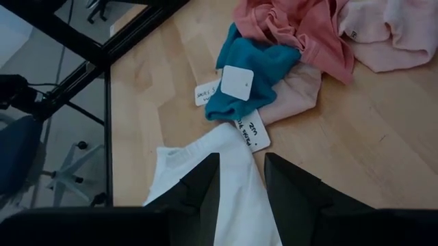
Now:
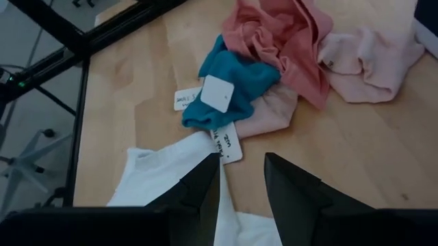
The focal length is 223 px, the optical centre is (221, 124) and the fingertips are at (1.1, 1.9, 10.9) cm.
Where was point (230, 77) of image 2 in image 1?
[248, 64]
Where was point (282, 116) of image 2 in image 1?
[307, 96]
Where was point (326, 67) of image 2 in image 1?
[348, 39]
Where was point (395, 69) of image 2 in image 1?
[428, 28]
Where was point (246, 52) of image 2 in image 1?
[261, 37]
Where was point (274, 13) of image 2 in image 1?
out of view
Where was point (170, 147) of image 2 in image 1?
[197, 142]
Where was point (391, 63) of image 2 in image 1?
[424, 23]
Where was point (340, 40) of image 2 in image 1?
[361, 8]
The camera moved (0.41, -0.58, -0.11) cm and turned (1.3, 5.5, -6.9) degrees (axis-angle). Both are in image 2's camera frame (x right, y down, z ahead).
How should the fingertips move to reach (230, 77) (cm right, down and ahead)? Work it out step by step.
In image 1: (248, 64)
Lens distortion: small
Corrected for the turn = (248, 64) rotated by (-1.3, -5.5, 6.9) degrees = (233, 72)
Shift in y = 72 − 77 = -5 px, too small to triangulate
Depth by eye ≈ 26.5 cm
Right of the camera ≈ 1.2 cm
Down from the camera ≈ -5.7 cm
Offset = (right, down, depth) − fingertips = (1.2, -5.7, 26.5) − (1.1, 1.9, 10.9) = (0.1, -7.6, 15.6) cm
Between the fingers? no
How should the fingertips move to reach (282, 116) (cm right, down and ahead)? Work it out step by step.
In image 1: (307, 96)
Lens distortion: small
Corrected for the turn = (307, 96) rotated by (-1.3, -5.5, 6.9) degrees = (285, 111)
Shift in y = 111 − 116 = -5 px, too small to triangulate
Depth by eye ≈ 26.5 cm
Right of the camera ≈ 7.4 cm
Down from the camera ≈ -1.0 cm
Offset = (right, down, depth) − fingertips = (7.4, -1.0, 26.5) − (1.1, 1.9, 10.9) = (6.3, -2.9, 15.6) cm
Between the fingers? no
